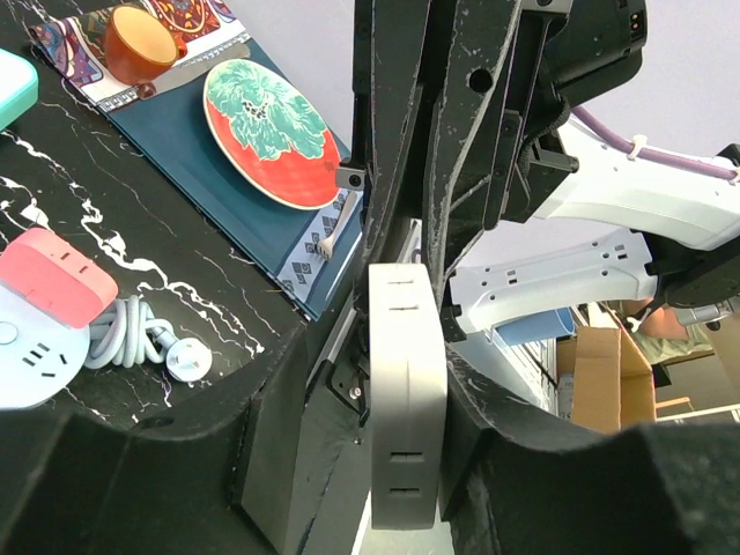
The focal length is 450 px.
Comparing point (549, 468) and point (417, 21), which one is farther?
point (417, 21)

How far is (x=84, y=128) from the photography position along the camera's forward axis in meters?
0.415

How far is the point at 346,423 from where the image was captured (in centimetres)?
51.4

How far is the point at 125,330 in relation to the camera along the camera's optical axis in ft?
1.079

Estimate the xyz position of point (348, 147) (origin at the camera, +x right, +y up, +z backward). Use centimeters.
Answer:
(-3.7, 21.8, -73.2)

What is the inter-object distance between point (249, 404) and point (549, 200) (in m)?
0.288

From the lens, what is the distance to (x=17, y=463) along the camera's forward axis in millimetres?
32

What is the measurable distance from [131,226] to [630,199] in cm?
42.4

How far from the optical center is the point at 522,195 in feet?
0.938

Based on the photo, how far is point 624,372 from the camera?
1.150 meters

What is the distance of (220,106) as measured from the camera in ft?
1.758

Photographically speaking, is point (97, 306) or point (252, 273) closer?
point (97, 306)

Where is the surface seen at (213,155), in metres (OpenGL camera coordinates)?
(-0.182, 0.145, -0.517)

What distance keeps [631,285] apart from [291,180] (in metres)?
0.413

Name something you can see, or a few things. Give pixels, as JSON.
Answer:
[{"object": "white tie", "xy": [638, 149]}]

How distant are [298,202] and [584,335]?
83.9 centimetres

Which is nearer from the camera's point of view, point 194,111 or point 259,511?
point 259,511

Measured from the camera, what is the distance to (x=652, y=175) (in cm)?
33.1
